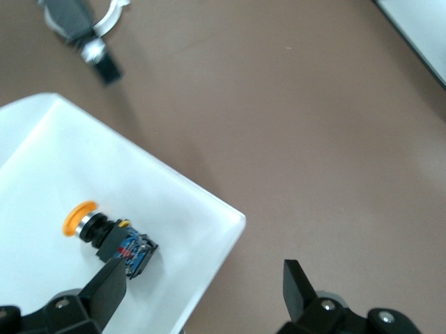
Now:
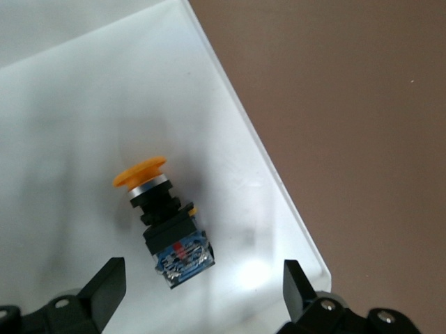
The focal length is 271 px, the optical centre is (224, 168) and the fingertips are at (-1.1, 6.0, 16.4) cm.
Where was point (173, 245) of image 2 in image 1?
[117, 250]
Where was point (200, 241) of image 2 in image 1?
[134, 238]
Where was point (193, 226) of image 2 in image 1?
[125, 231]
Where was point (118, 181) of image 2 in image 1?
[64, 230]
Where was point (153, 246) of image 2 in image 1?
[104, 258]
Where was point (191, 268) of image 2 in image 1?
[137, 259]
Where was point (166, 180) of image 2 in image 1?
[96, 213]
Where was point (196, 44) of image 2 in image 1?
[85, 120]
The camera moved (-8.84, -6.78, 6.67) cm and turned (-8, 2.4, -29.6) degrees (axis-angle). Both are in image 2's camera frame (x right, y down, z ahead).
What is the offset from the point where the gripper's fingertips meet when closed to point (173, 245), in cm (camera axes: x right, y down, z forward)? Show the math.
Same point in image 1: (117, 250)
Lens distortion: small
With the camera's turn undone = (117, 250) rotated by (8, -2.4, 29.6) degrees = (89, 147)
Shift in y = 147 - 245 = -98 px
Pixels from centre = 147 - 168 = -21 px
Depth = (focal length · move down - pixels from centre · move ahead) / shift = (271 · (-6.78) - (-21) · 6.67) / (-98) = (-1837.38 - (-140.07)) / (-98) = -1697.31 / (-98) = 17.3 cm
Right of the camera = (x - centre x) · depth / focal length = (173 - 224) · 17.3 / 271 = -3.3 cm
Down from the camera = (y - centre y) · depth / focal length = (245 - 168) · 17.3 / 271 = 4.9 cm
Offset = (right, down, depth) - fingertips = (-3.3, 4.9, 17.3) - (-1.1, 6.0, 16.4) = (-2.2, -1.1, 0.9) cm
Between the fingers? maybe
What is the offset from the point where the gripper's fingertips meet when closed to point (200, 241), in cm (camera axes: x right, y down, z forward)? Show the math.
Same point in image 1: (134, 238)
Lens distortion: small
With the camera's turn undone = (134, 238) rotated by (8, -2.4, 29.6) degrees = (109, 145)
Shift in y = 145 - 241 = -96 px
Pixels from centre = 145 - 168 = -23 px
Depth = (focal length · move down - pixels from centre · move ahead) / shift = (271 · (-6.78) - (-23) · 6.67) / (-96) = (-1837.38 - (-153.41)) / (-96) = -1683.97 / (-96) = 17.5 cm
Right of the camera = (x - centre x) · depth / focal length = (200 - 224) · 17.5 / 271 = -1.5 cm
Down from the camera = (y - centre y) · depth / focal length = (241 - 168) · 17.5 / 271 = 4.7 cm
Offset = (right, down, depth) - fingertips = (-1.5, 4.7, 17.5) - (-1.1, 6.0, 16.4) = (-0.4, -1.3, 1.1) cm
Between the fingers? maybe
